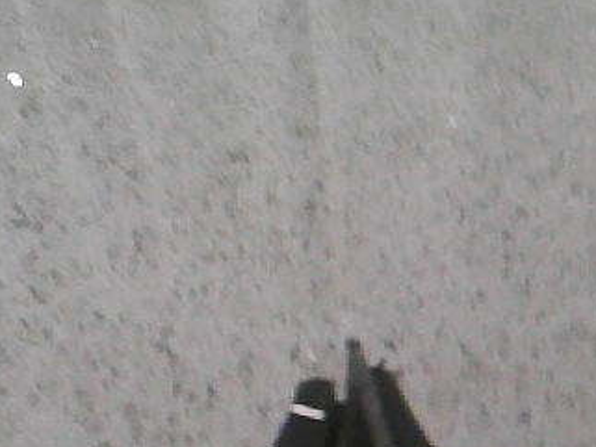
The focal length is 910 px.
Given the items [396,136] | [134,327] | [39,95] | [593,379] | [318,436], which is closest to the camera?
[318,436]

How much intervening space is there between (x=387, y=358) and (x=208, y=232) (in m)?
0.07

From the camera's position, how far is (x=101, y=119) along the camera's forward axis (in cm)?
29.9

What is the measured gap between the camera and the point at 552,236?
0.23 meters

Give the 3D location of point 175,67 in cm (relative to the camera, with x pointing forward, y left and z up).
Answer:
(32.6, 4.4, 5.6)

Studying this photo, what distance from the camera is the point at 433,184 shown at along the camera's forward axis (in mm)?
252

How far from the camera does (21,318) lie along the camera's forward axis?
22.3 cm

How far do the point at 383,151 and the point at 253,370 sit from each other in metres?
0.09

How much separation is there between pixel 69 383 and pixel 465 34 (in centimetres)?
19.6

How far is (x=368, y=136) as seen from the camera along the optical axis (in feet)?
0.91

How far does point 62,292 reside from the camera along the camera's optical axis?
22.9cm

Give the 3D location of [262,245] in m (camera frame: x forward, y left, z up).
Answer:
(0.237, 0.009, -0.006)

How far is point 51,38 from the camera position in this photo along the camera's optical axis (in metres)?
0.36

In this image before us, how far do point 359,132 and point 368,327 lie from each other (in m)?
0.09

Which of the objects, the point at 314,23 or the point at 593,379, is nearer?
the point at 593,379

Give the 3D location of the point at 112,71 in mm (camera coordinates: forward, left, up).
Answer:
(328, 66, 54)

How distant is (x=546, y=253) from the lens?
22.2 centimetres

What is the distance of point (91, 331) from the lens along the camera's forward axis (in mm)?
216

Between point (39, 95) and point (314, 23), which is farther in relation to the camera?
point (314, 23)

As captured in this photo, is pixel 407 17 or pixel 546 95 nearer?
pixel 546 95

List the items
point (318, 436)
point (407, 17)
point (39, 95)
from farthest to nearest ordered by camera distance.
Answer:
point (407, 17), point (39, 95), point (318, 436)

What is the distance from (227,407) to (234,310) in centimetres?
3.0

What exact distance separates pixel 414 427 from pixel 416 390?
0.10m
